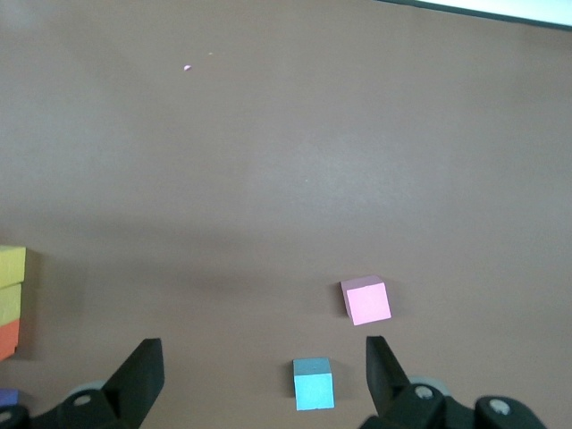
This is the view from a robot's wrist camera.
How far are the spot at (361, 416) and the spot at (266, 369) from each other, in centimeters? Around 19.1 cm.
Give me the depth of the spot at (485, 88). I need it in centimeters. The camera is 58.9 cm from the spot at (485, 88).
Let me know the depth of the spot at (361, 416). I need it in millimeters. I'd estimate 618 mm.
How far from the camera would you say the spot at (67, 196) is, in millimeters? I'd estimate 589 mm.
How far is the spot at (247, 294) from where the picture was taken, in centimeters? Around 60.3 cm.
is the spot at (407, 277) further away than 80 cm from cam no
